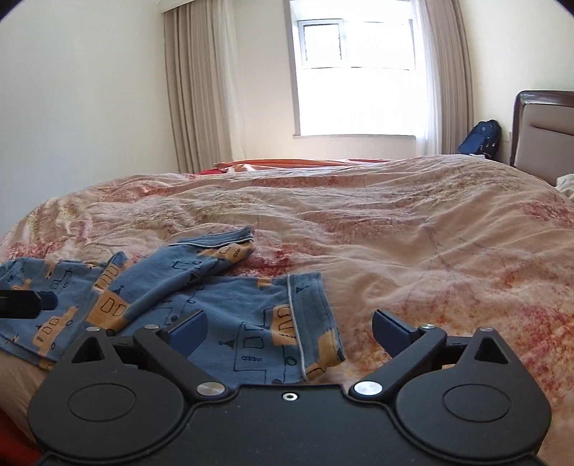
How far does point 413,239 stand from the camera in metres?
0.31

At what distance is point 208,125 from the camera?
2.50 metres

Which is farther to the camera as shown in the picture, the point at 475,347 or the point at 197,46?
the point at 197,46

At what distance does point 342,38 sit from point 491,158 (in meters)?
2.31

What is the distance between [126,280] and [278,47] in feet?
9.27

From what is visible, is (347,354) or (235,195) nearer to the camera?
(347,354)

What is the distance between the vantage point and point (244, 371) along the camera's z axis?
0.17 m

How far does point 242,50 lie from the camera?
87.14 inches

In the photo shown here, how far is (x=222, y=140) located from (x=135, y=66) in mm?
1245

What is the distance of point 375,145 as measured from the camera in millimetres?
2464

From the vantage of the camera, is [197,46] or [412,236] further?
[197,46]

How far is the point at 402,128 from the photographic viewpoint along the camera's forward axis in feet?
9.70

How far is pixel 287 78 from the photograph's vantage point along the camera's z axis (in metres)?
2.32

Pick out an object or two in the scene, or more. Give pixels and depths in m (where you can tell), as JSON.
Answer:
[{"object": "pink floral quilt", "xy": [412, 233], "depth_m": 0.324}, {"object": "window", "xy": [354, 68]}, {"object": "blue backpack", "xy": [479, 138], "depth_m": 1.687}]

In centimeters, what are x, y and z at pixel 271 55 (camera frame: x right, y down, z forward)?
(-19.2, -195.8, 222.8)

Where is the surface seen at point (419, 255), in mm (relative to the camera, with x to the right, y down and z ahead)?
(152, 10, 292)

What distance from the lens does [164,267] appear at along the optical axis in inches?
11.47

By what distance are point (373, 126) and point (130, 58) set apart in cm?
284.4
